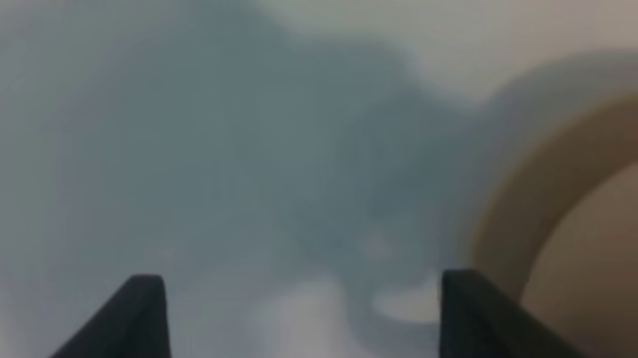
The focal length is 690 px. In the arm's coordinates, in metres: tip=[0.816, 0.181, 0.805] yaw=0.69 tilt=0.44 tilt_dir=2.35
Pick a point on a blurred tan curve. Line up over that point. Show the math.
Blurred tan curve: at (547, 175)
Spot straight below the gripper: (302, 245)
Offset right in the picture ≈ 0.063 m
Offset up in the picture ≈ 0.018 m
Picture right, in the arm's axes = (cos(yaw), sin(yaw)) = (cos(0.69), sin(0.69)) = (0.771, 0.637)
Picture up, in the arm's axes = (-sin(yaw), cos(yaw)) = (-0.637, 0.771)
Move = offset right · picture right + offset up · picture up = 0.063 · (0.771, 0.637) + 0.018 · (-0.637, 0.771) = (0.037, 0.054) m
Target = tip + move = (0.816, 0.181) + (0.037, 0.054) = (0.853, 0.235) m
Length of the move = √(0.037² + 0.054²) = 0.065 m
Lined up before the move (within 0.02 m)? 0.065 ≥ 0.02, so no
